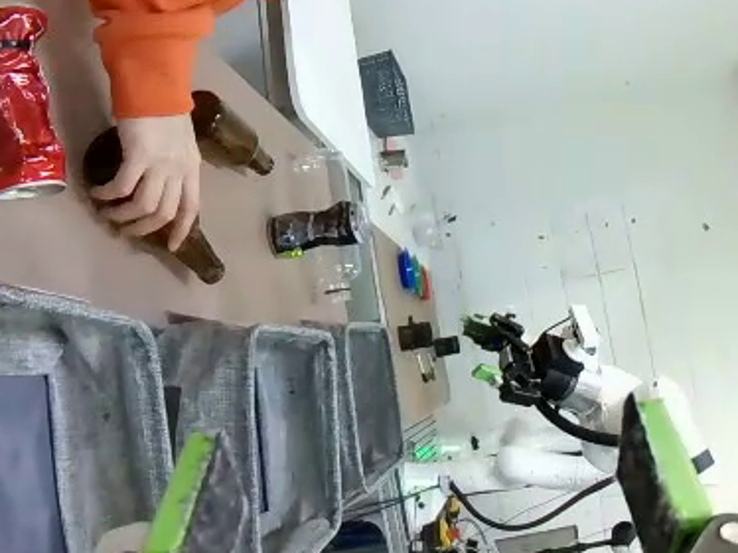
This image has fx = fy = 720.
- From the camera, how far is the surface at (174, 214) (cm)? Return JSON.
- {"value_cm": 57.8}
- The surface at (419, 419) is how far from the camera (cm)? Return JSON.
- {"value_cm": 246.0}
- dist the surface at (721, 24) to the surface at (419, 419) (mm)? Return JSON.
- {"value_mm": 2248}
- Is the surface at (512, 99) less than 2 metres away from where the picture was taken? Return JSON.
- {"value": false}
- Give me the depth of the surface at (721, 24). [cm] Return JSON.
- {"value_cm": 289.8}
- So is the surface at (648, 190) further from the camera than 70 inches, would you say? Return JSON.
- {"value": true}
